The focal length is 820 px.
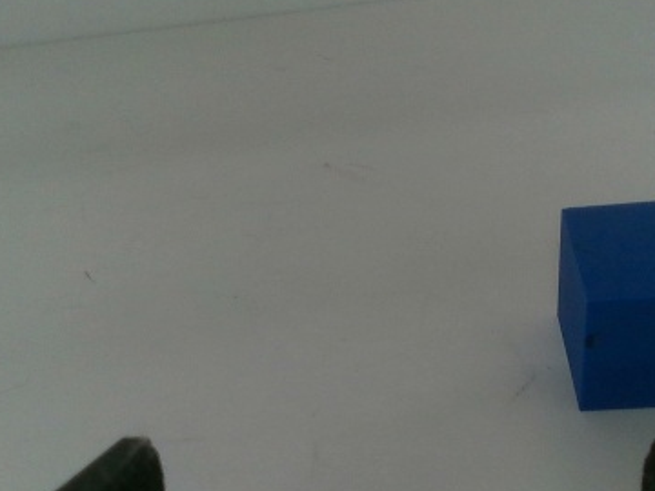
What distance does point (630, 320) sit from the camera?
25.3 cm

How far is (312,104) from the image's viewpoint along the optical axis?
1.614ft

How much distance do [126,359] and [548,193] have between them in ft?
0.67

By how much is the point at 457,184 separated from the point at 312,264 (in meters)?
0.09

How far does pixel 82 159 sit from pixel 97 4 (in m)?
0.19

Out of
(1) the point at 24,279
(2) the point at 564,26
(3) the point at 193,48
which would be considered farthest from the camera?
(3) the point at 193,48

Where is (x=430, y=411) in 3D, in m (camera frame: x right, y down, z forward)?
(0.036, 0.059, 0.287)

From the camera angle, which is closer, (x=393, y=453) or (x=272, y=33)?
(x=393, y=453)

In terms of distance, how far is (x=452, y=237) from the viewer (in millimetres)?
368

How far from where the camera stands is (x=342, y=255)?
368 mm

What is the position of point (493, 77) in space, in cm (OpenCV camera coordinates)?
(9.9, -10.0, 48.9)

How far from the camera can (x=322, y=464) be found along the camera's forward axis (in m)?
0.28

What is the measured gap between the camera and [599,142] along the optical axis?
414mm

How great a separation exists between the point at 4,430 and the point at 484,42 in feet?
1.21

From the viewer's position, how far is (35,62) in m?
0.60

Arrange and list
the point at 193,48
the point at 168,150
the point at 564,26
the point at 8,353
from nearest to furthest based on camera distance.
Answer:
the point at 8,353
the point at 168,150
the point at 564,26
the point at 193,48

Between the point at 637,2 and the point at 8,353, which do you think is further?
the point at 637,2

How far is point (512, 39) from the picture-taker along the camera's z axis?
52.9 centimetres

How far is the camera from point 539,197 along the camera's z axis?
1.258 ft

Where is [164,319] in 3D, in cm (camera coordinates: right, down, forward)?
(-6.9, 3.1, 35.0)

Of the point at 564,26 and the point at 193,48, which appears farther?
the point at 193,48

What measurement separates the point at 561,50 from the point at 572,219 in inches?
10.12

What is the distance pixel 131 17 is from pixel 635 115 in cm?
37.2
